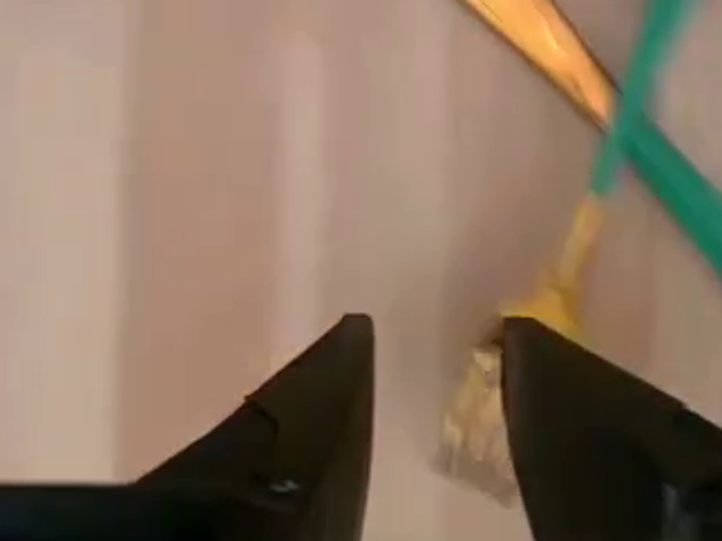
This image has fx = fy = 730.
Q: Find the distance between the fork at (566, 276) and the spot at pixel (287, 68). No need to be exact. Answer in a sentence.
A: The distance separating the fork at (566, 276) and the spot at pixel (287, 68) is roughly 93 mm.
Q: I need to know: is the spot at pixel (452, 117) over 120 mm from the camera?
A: Yes
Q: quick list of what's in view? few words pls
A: two green-and-gold utensils, dark gripper fingers, pale surface
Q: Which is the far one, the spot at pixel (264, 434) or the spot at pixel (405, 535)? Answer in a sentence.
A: Of the two, the spot at pixel (264, 434) and the spot at pixel (405, 535), the farther is the spot at pixel (405, 535).
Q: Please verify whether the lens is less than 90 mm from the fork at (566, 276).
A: No
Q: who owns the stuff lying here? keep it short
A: can't tell from the photo
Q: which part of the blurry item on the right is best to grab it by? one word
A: handle
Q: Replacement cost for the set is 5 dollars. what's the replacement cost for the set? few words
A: 5 dollars
